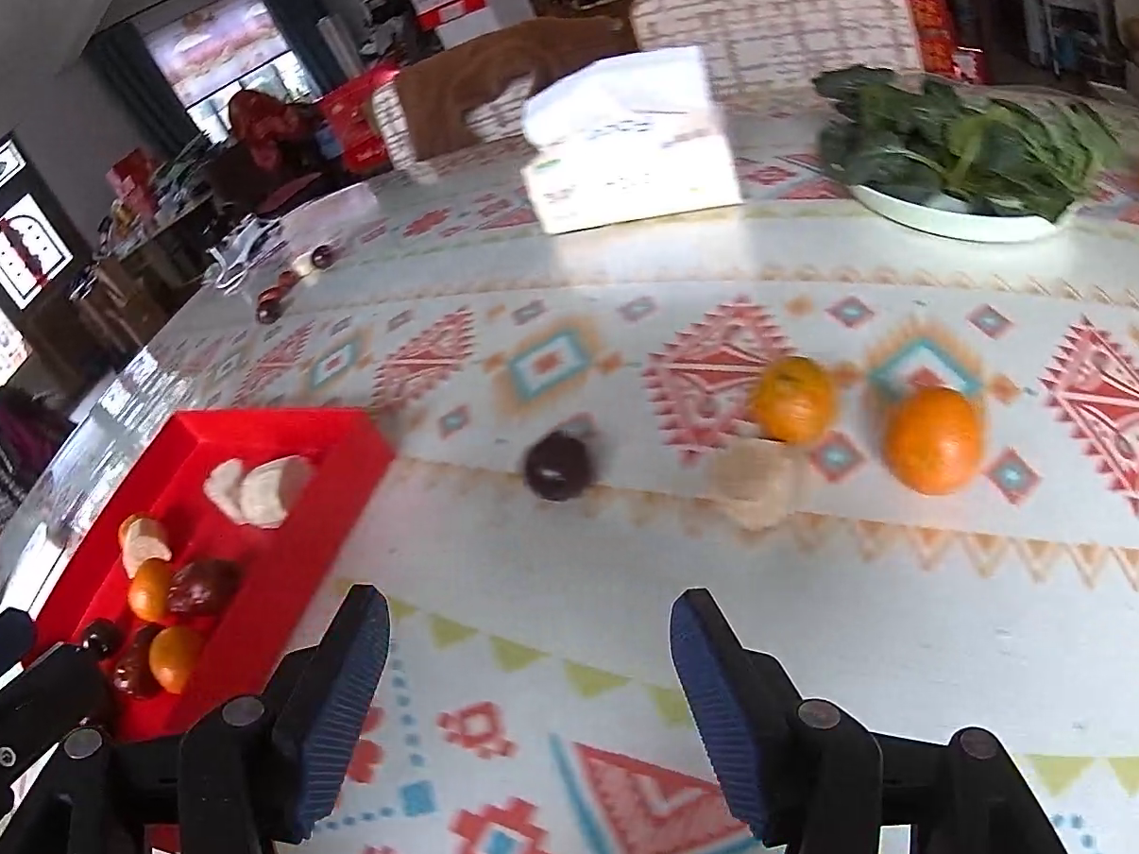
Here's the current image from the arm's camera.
breadth of the dark fruit: 2.7 cm.
deeper object, the dark fruit vs the pale chunk: The dark fruit.
